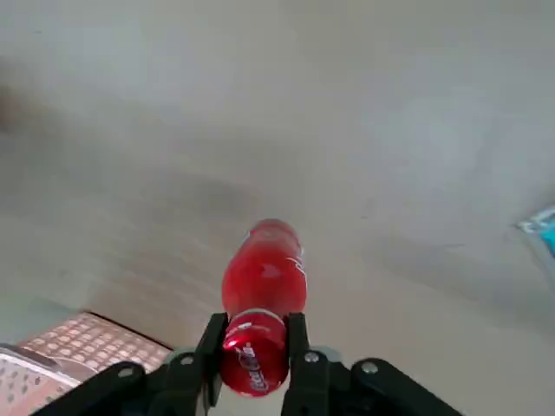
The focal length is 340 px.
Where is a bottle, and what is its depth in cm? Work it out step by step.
Pixel: (264, 277)
Opposite edges: (224, 307), (303, 308)
Span in pixels = √((303 − 224)² + (308 − 307)²) = 79 px
Physical span ≈ 4.1 cm
Depth = focal length × physical span ÷ span in pixels = 340 × 4.1 ÷ 79 = 17.6 cm
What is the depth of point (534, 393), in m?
0.505
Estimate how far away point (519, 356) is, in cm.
49.7
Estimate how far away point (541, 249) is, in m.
0.461
